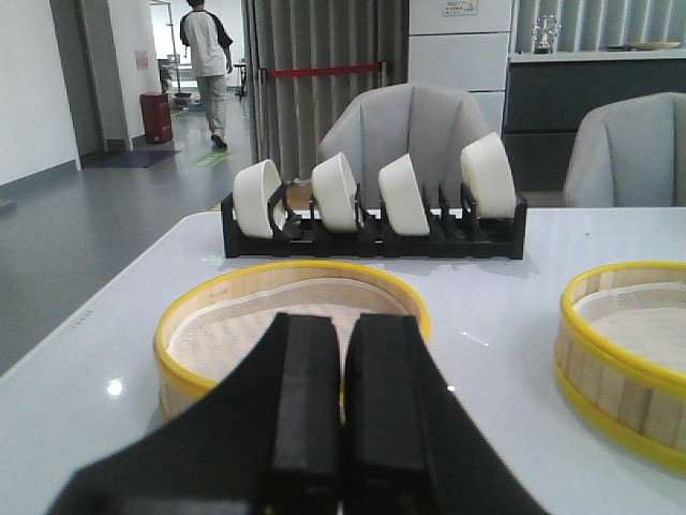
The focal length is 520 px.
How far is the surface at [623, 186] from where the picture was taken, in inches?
~40.8 inches
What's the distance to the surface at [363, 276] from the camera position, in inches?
~20.2 inches
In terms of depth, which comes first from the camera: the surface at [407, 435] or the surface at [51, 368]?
The surface at [407, 435]
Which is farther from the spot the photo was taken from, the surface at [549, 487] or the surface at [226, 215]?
The surface at [226, 215]
